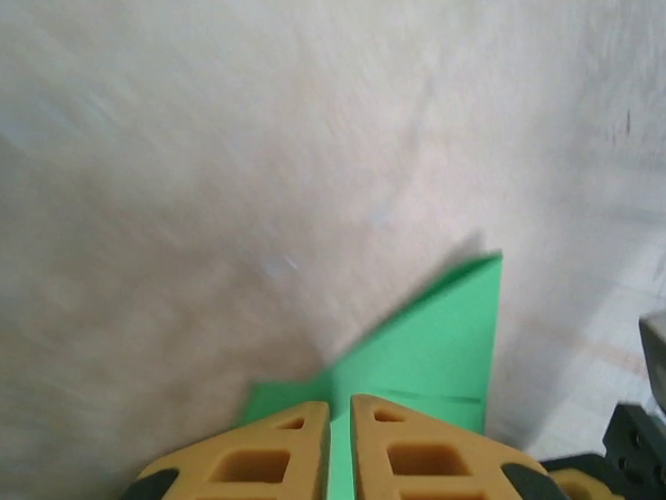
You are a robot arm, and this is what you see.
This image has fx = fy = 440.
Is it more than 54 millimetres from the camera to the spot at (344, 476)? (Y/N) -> Y
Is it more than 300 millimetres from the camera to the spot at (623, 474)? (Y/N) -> N
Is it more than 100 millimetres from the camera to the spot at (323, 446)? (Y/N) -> N
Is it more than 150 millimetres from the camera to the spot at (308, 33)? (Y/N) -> N
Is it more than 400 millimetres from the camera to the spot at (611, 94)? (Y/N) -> N
